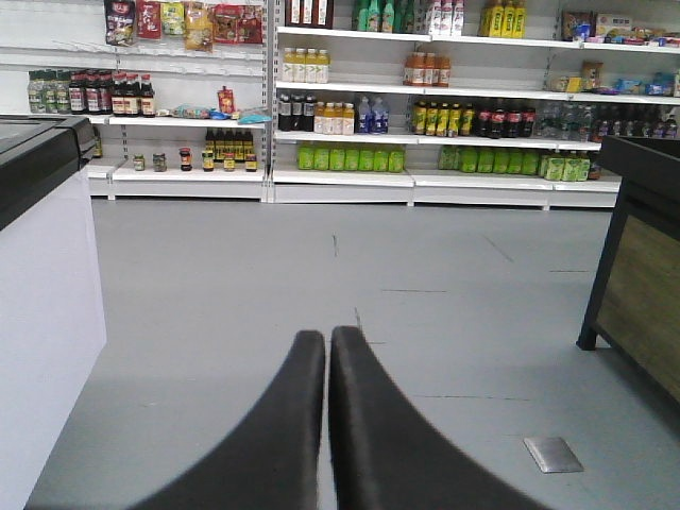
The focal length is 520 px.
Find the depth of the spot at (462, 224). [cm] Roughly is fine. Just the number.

300

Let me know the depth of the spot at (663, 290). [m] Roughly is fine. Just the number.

1.49

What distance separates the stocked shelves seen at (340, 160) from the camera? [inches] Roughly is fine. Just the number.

130

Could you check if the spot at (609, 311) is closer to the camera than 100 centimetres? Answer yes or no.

No.

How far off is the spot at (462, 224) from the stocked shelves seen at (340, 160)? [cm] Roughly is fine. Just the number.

86

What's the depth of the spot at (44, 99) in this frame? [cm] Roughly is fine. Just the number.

299

